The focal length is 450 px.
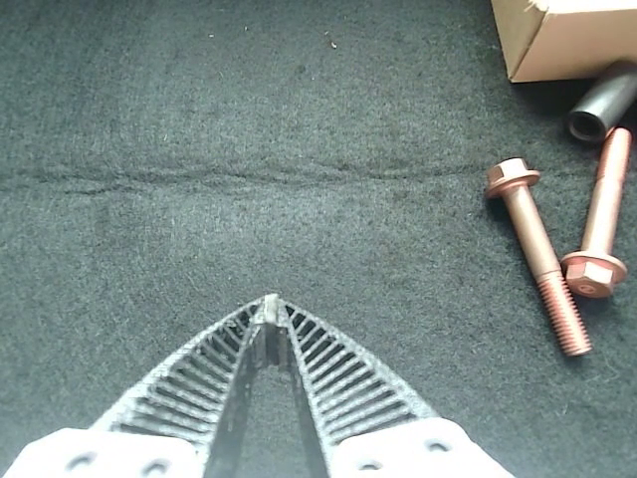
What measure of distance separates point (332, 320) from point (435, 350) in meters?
0.04

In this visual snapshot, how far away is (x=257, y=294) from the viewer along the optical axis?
6.75 inches

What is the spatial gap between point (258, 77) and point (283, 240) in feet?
0.27

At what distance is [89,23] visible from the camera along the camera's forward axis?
0.23 m

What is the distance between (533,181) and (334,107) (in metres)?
0.09

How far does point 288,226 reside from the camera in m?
0.18

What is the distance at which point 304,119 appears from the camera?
202 mm

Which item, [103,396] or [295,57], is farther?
[295,57]

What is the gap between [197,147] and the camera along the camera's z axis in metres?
0.20

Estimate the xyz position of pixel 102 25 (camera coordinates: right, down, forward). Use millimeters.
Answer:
(-103, -102, 225)

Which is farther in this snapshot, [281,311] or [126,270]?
[126,270]

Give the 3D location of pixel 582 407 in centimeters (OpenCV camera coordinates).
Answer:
(9.3, 6.0, 15.4)

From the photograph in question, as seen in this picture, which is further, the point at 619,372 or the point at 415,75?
the point at 415,75

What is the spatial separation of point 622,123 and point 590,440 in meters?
0.13

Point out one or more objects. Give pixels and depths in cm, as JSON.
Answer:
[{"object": "sleeve", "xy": [599, 100], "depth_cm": 18.5}]

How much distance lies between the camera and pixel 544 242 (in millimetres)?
169

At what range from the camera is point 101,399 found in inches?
6.22

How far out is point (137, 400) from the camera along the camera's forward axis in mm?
87
